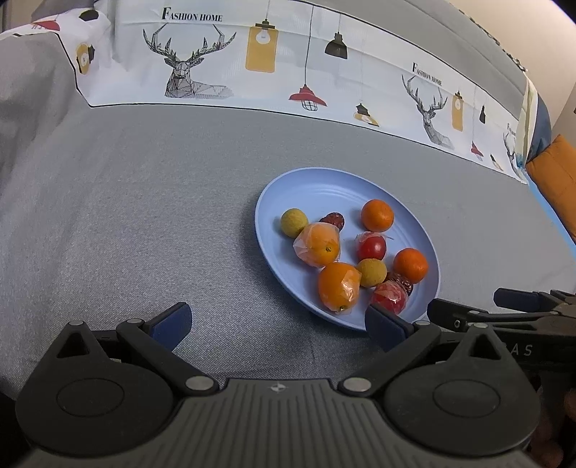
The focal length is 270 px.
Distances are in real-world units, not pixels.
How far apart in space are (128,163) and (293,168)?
207 millimetres

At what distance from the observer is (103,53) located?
0.34m

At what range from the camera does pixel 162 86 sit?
0.40 meters

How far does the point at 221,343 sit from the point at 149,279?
75 millimetres

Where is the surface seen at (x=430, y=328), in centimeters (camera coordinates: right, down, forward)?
(5.7, 3.3, 8.7)

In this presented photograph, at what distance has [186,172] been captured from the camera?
0.28 meters

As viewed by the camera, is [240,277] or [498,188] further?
[498,188]

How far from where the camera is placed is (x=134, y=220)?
8.72 inches

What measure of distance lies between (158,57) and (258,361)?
55.2 cm

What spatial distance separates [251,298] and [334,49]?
1.860ft

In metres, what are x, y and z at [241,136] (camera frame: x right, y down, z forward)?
(-0.055, -0.148, 0.358)

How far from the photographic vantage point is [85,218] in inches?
8.08

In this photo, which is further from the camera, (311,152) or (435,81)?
(435,81)

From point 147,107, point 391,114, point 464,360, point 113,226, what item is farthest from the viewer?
point 391,114

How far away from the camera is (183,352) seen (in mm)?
162

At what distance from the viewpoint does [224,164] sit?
0.31 m

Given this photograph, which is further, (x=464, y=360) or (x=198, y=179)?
(x=198, y=179)

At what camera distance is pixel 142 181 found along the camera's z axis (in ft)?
0.84

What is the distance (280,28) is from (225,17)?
0.387 feet

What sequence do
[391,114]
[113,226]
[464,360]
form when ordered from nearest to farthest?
1. [464,360]
2. [113,226]
3. [391,114]

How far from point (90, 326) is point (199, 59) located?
499 millimetres

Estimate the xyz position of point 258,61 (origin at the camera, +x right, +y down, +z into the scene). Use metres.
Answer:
(-0.044, -0.364, 0.455)

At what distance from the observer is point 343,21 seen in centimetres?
44.9
